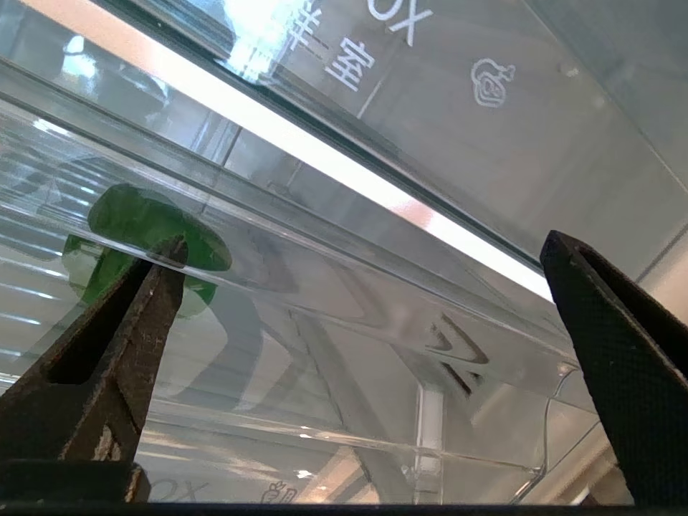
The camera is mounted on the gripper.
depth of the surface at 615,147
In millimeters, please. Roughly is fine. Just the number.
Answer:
264
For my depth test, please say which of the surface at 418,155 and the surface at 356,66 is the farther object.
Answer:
surface at 418,155
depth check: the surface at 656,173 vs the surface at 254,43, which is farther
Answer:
surface at 656,173
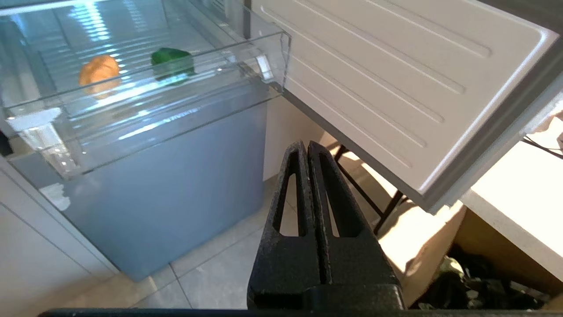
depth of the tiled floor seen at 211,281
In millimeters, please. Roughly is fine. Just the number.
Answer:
1190
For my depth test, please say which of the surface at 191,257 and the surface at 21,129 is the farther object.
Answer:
surface at 191,257
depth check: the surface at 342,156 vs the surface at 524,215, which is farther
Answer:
surface at 342,156
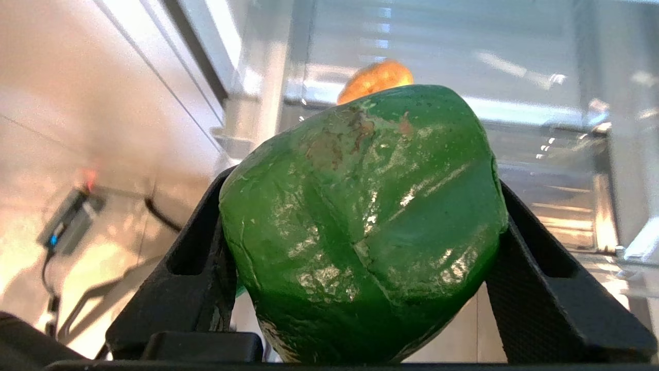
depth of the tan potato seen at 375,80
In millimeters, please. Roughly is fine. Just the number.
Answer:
365
